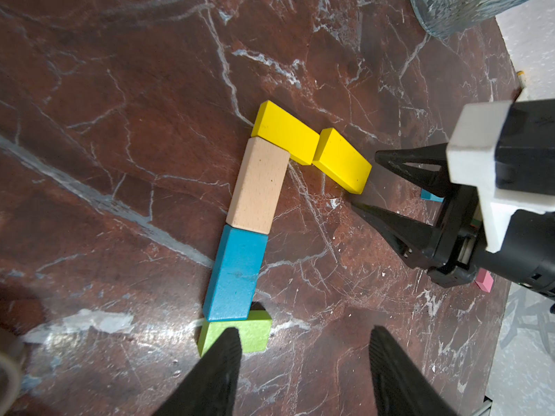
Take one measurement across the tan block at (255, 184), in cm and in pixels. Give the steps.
Actual size ≈ 3.2 cm
Edges: (237, 179), (280, 191)
Apparent size = √((280 − 237)² + (191 − 179)²) = 45 px
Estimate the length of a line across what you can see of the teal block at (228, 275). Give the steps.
Actual size ≈ 3.2 cm
Edges: (212, 271), (256, 283)
Apparent size = √((256 − 212)² + (283 − 271)²) = 46 px
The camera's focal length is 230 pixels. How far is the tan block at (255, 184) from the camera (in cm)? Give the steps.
Distance from the camera = focal length × actual size / apparent size = 230 × 3.2 / 45 = 16.4 cm
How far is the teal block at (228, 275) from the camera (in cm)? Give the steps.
Distance from the camera = focal length × actual size / apparent size = 230 × 3.2 / 46 = 16.0 cm
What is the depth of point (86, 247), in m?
0.125
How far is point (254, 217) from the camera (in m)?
0.163
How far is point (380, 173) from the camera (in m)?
0.261
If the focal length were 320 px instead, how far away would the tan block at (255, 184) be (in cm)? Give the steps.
Distance from the camera = focal length × actual size / apparent size = 320 × 3.2 / 45 = 22.8 cm
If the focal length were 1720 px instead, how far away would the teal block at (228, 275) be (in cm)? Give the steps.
Distance from the camera = focal length × actual size / apparent size = 1720 × 3.2 / 46 = 119.7 cm
